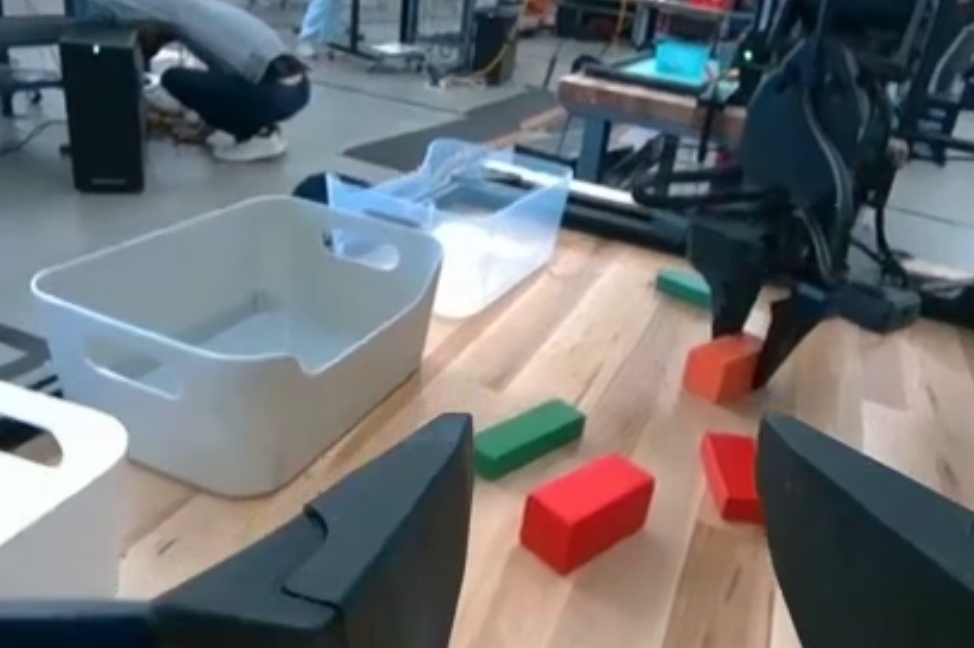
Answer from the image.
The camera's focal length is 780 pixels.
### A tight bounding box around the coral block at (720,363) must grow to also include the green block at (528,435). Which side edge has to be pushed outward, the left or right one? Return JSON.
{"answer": "left"}

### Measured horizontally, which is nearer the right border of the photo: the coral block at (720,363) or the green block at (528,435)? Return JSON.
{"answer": "the coral block"}

